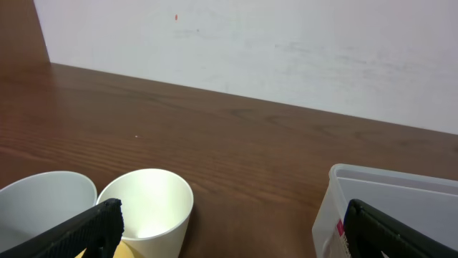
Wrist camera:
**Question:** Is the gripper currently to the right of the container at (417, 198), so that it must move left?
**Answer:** No.

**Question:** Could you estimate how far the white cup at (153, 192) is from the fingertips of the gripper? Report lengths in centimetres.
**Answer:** 16.5 centimetres.

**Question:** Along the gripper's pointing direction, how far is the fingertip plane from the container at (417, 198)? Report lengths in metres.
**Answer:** 0.143 metres.

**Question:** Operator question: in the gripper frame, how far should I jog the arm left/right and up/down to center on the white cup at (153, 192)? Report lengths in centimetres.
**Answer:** 7.8 centimetres to the left, 8.9 centimetres down.

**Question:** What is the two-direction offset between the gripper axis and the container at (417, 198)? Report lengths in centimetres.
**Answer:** 22.6 centimetres to the right, 12.2 centimetres down.

